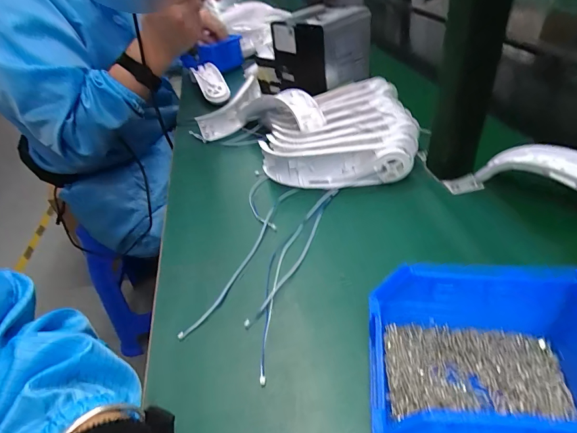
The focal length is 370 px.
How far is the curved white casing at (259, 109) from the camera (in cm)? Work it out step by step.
Endpoints: (196, 121), (320, 108)
Real size ≈ 19.4 cm
Size in the image = √((320 − 196)² + (121 − 108)²) = 125 px
Depth = focal length × real size ÷ size in the image = 370 × 19.4 ÷ 125 = 57.4 cm
